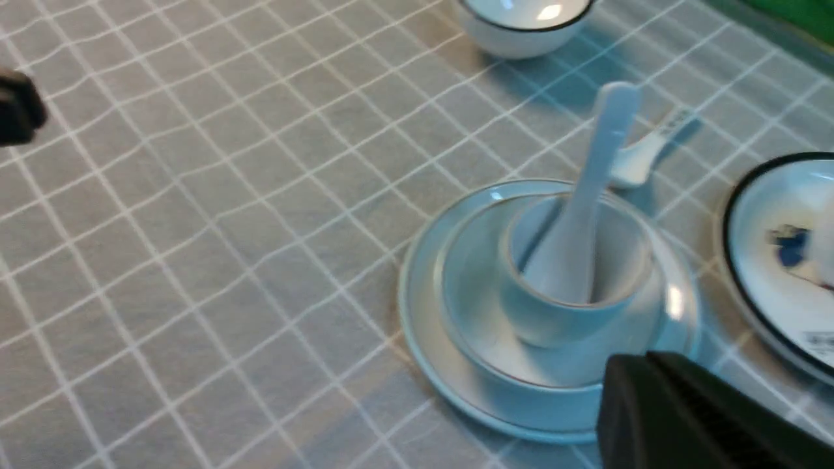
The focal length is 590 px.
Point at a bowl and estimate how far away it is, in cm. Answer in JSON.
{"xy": [513, 30], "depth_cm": 44.6}
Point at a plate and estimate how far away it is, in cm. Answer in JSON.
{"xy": [777, 199], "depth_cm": 41.9}
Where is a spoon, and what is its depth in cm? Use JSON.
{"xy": [557, 272], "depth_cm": 32.2}
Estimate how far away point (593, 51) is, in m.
0.516
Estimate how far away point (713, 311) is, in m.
0.382
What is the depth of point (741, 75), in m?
0.505
